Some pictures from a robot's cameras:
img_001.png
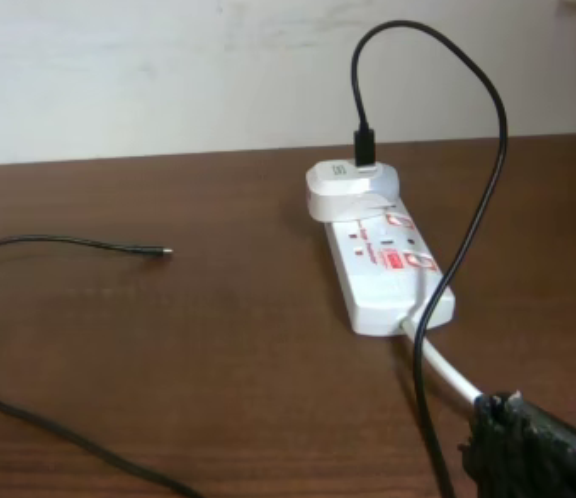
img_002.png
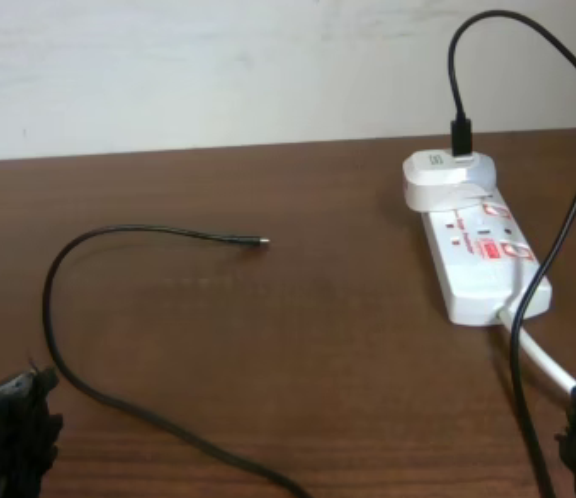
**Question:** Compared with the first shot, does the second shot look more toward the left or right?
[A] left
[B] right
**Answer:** A

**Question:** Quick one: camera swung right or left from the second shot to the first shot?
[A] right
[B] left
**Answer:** A

